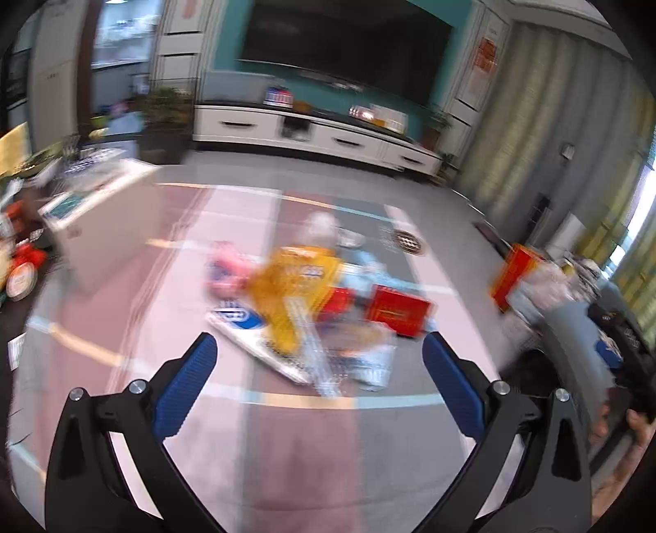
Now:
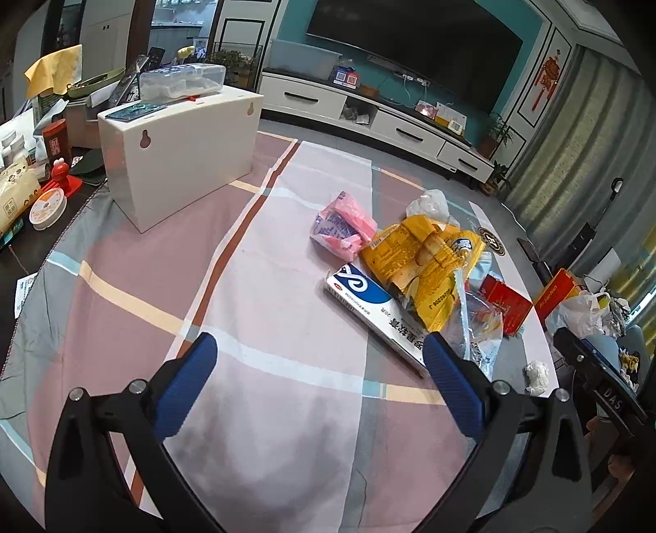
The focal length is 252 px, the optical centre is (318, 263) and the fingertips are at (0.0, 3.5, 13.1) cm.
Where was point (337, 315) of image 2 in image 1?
[220, 341]
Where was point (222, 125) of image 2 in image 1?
[127, 203]
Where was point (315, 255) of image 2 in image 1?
[208, 295]
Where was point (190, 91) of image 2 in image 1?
[101, 180]
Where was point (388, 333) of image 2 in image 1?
[262, 353]
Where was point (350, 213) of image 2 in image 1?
[228, 259]
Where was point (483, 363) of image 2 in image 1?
[370, 369]
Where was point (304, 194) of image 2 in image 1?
[204, 241]
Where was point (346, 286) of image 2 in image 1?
[229, 318]
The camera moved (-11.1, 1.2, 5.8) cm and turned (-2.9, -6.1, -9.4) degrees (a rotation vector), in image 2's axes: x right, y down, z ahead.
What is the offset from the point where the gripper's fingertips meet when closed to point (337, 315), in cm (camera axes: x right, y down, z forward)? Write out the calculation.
In image 1: (220, 341)
Lens distortion: too large to triangulate
Estimated depth ≈ 22.6 cm
Right of the camera = (x − centre x) × depth ÷ focal length = (337 − 318) × 22.6 ÷ 252 = 1.7 cm
Down from the camera = (y − centre y) × depth ÷ focal length = (315 − 263) × 22.6 ÷ 252 = 4.7 cm
Offset = (right, down, depth) − fingertips = (1.7, 4.7, 22.6) − (0.0, 3.5, 13.1) = (1.7, 1.2, 9.5) cm
If I closed now, would that point be between the fingertips? no
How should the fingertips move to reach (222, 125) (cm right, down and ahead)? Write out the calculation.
In image 1: (127, 203)
Lens distortion: too large to triangulate
Estimated depth ≈ 22.8 cm
Right of the camera ≈ -10.4 cm
Down from the camera ≈ -14.9 cm
Offset = (right, down, depth) − fingertips = (-10.4, -14.9, 22.8) − (0.0, 3.5, 13.1) = (-10.4, -18.4, 9.7) cm
If I closed now, would that point be between the fingertips? no
